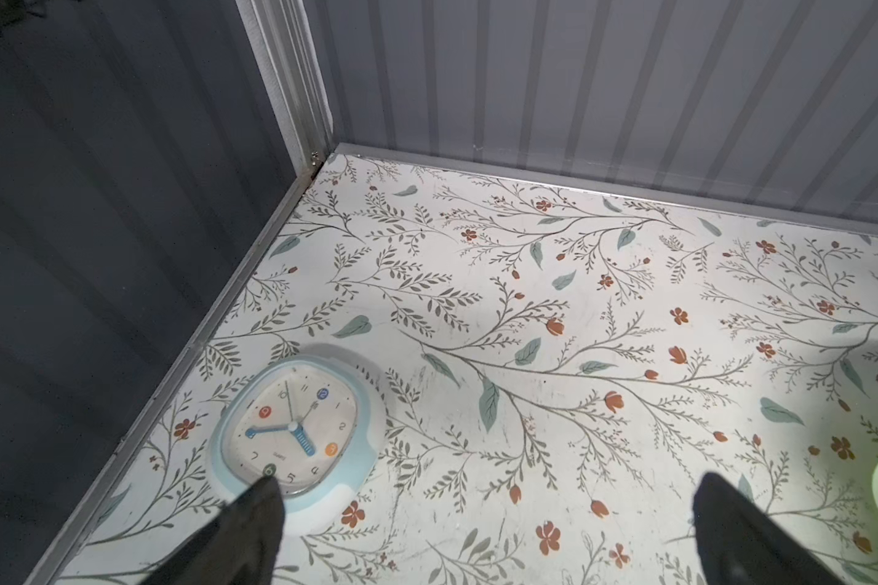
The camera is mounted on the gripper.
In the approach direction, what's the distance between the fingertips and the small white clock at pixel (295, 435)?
roughly 5.2 inches
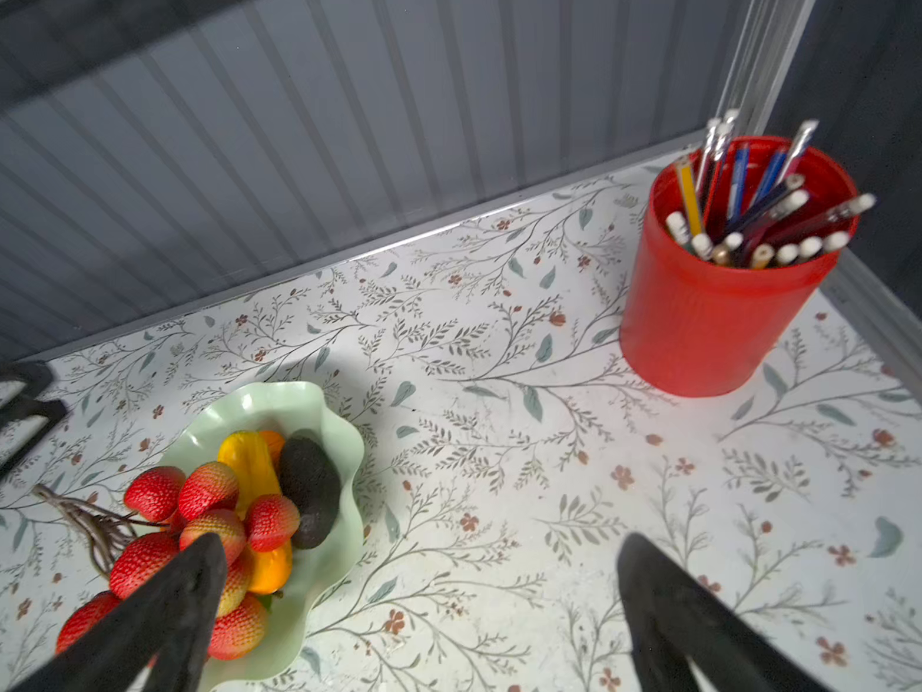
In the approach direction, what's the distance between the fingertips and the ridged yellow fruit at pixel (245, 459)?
roughly 7.5 inches
